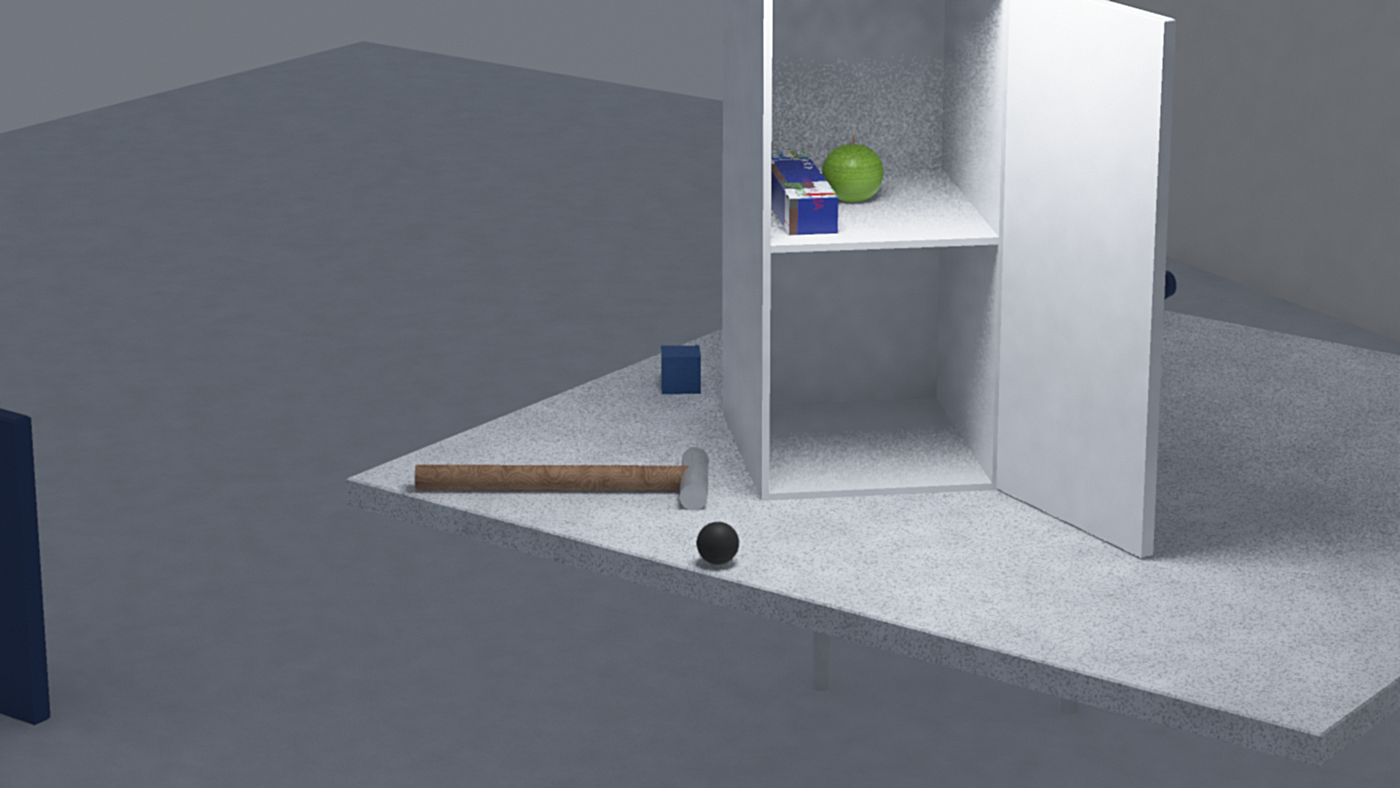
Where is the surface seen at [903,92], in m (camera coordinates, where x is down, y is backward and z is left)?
(-0.307, -3.459, -0.207)

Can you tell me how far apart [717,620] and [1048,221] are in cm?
236.7

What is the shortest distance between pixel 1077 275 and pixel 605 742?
201.8 centimetres

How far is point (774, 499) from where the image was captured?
3285 millimetres

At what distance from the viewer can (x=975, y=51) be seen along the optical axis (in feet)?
10.833

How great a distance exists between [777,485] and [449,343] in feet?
11.938

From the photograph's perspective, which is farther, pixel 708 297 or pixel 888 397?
pixel 708 297

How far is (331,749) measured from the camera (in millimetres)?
4974

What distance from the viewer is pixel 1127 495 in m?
3.131

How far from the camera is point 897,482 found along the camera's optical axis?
331.3cm

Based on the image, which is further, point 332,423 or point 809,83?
point 332,423

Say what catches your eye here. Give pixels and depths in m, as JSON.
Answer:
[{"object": "hammer", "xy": [576, 477], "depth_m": 3.296}, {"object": "cube", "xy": [681, 369], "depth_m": 3.593}]

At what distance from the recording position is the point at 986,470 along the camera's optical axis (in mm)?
3333

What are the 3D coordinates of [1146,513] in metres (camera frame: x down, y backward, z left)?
(0.110, -3.117, -0.410)

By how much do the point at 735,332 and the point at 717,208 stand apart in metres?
4.502

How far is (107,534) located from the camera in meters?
5.834

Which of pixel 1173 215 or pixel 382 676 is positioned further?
pixel 1173 215

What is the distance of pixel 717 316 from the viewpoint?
707.1 centimetres
